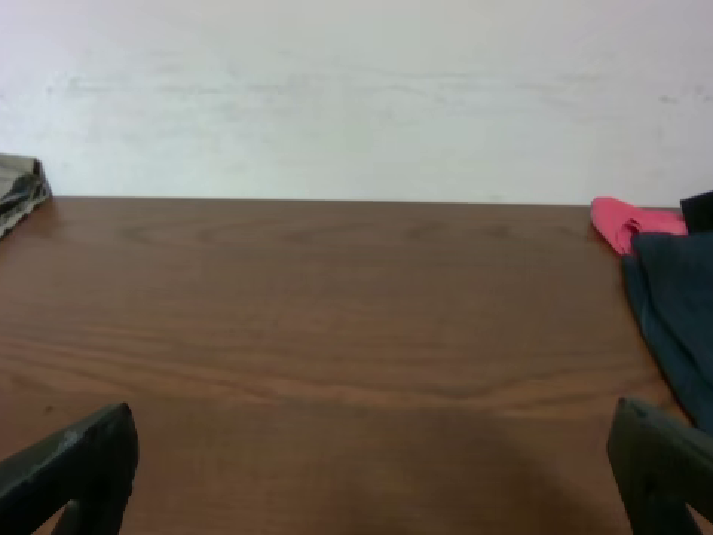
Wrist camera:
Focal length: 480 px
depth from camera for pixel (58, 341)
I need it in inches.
15.4
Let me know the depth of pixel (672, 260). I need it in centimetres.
42.5
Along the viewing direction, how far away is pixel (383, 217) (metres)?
0.571
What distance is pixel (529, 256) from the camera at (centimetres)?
48.6
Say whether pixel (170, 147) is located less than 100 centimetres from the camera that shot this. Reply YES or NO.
YES
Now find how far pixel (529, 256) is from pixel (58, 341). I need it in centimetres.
43.2
